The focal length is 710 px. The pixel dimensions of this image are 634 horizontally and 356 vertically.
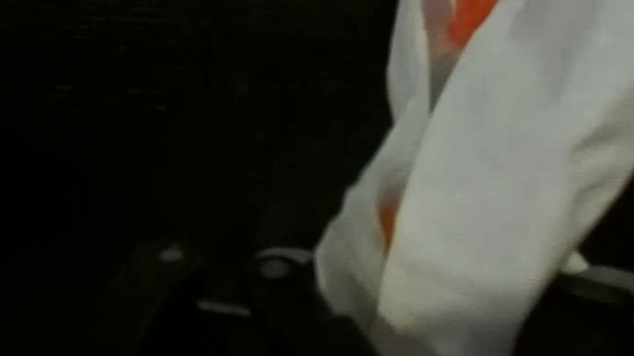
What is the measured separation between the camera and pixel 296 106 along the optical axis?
362mm

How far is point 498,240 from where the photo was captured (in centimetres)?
13.5

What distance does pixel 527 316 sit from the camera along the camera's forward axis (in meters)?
0.116

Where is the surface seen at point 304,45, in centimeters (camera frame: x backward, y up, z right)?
(-35.1, 6.6, -0.7)

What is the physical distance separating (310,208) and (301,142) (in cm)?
3.6

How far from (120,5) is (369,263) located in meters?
0.259

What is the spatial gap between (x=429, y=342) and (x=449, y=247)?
0.018 m

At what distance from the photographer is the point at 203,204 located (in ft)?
1.252

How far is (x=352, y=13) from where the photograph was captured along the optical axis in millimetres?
345

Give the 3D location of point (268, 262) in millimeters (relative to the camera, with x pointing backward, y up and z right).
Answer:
(-126, -15, -9)

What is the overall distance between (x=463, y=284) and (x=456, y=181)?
0.068ft

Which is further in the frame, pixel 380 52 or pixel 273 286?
pixel 380 52

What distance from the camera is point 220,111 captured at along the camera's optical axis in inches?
14.35

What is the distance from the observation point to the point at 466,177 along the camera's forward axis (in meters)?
0.141

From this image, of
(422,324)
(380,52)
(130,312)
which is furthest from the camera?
(380,52)

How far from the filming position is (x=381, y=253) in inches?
5.54

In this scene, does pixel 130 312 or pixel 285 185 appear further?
pixel 285 185

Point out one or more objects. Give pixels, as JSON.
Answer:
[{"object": "crumpled white tissue", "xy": [532, 133]}]
